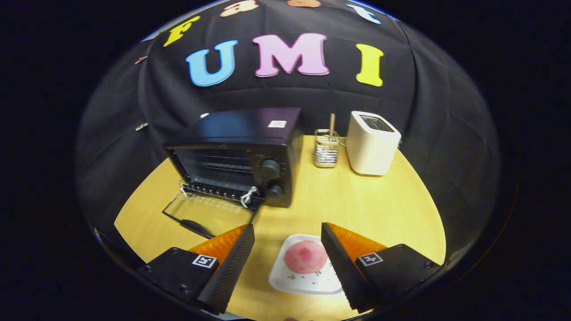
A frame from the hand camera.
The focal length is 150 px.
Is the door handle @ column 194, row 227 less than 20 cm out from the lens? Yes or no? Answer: No.
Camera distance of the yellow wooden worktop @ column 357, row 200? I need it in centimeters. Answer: 34.1 cm.
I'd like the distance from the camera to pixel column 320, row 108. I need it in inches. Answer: 28.3 in.
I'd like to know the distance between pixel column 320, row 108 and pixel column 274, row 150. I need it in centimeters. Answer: 60.6 cm.
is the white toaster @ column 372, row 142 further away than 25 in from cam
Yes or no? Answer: No.
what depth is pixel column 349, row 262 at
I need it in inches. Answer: 2.7 in.
